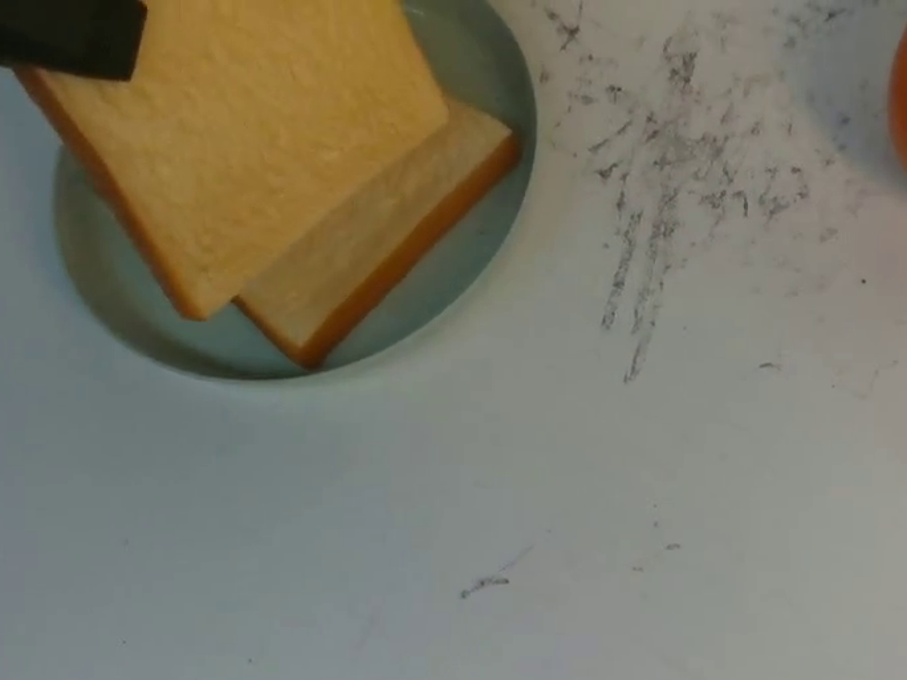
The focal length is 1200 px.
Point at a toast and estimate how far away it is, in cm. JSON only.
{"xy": [309, 298], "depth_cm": 42.3}
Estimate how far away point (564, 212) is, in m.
0.45
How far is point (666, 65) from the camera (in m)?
0.46
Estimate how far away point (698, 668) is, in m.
0.38
